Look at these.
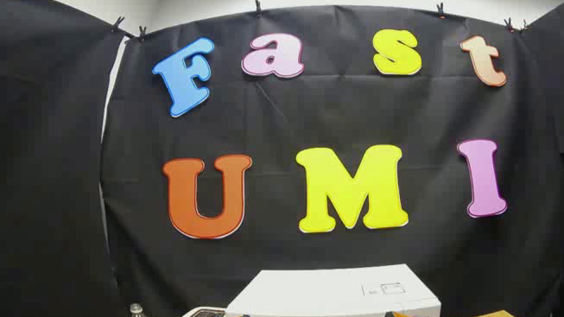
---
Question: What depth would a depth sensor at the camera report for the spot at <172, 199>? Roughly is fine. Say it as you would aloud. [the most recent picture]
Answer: eighty-three centimetres

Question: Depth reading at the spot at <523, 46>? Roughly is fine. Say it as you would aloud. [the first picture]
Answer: eighty-one centimetres

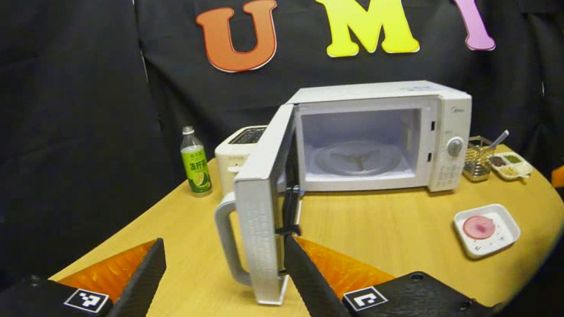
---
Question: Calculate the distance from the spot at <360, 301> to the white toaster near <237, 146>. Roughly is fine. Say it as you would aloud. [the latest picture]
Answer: forty-five centimetres

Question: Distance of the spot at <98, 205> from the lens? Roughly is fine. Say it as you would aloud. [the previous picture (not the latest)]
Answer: seventy-seven centimetres

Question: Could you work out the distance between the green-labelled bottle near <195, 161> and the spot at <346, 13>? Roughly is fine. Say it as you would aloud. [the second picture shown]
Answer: seventy-two centimetres

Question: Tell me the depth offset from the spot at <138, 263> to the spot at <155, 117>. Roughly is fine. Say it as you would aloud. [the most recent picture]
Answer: seventy centimetres

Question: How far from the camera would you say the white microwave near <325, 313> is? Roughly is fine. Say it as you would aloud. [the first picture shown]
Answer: thirty-eight centimetres

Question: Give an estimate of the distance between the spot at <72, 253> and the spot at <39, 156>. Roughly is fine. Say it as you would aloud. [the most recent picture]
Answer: forty-two centimetres

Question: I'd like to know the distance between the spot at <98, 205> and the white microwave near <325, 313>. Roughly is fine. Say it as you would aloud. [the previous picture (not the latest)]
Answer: eighty centimetres

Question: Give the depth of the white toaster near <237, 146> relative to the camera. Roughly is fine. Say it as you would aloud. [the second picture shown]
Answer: fifty centimetres

